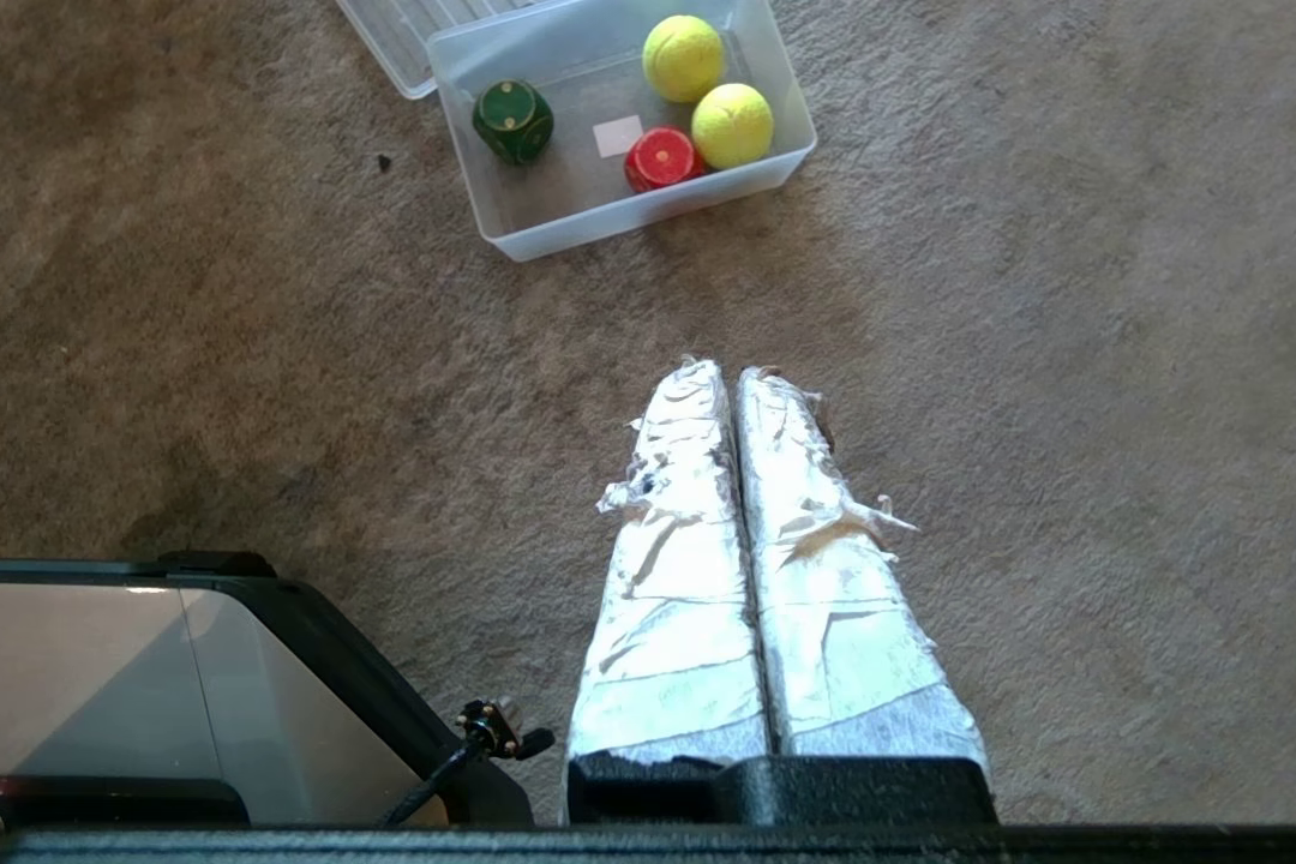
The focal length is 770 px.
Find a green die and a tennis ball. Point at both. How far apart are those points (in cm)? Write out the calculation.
Green die: at (513, 118), depth ≈ 60.6 cm
Tennis ball: at (684, 46), depth ≈ 61.5 cm
Difference across the image ≈ 14.9 cm
Depth difference = 61.5 − 60.6 = 0.9 cm
Straight-line distance = √(difference across the image² + depth difference²) = √(14.9² + 0.9²) = 14.9 cm
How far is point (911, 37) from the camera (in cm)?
67.8
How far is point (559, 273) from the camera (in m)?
0.648
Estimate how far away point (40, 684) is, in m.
0.369
